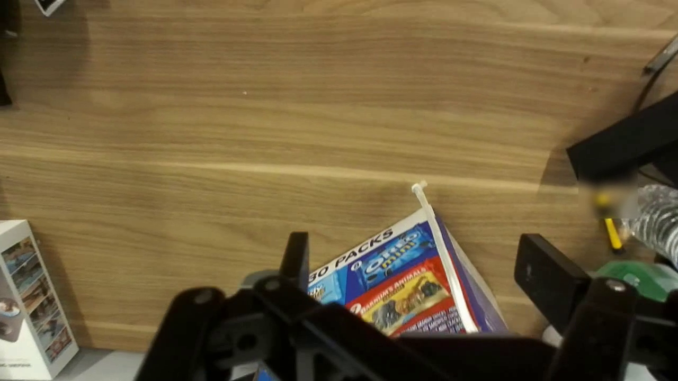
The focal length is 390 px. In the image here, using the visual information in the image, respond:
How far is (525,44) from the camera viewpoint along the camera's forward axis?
403 millimetres

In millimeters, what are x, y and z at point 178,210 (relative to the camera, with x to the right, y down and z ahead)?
(-213, 24, 510)

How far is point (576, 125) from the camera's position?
43.1cm

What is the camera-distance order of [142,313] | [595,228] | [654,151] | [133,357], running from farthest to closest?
[133,357] → [142,313] → [595,228] → [654,151]

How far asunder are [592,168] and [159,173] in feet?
1.62

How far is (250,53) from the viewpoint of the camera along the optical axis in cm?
42.5

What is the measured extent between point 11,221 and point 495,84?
0.65 meters

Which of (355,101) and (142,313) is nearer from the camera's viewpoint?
(355,101)

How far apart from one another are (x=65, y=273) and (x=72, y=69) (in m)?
0.30

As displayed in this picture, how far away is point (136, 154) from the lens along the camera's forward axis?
0.48 meters

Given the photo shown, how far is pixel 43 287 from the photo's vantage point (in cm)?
56.0

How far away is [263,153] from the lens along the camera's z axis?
0.47m

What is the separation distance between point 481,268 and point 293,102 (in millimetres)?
321

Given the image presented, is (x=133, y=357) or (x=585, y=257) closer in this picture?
(x=585, y=257)

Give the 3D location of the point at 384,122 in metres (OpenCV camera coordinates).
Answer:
(0.050, -0.080, 0.445)

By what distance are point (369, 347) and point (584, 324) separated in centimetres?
5.2

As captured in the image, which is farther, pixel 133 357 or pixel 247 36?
pixel 133 357

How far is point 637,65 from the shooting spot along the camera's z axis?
403mm

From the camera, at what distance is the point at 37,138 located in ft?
1.58

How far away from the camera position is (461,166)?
18.08 inches

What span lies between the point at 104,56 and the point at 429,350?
1.591 feet

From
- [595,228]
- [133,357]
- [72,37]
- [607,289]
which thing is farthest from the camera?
[133,357]

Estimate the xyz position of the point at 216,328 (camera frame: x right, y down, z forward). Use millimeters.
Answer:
(-32, 35, 100)
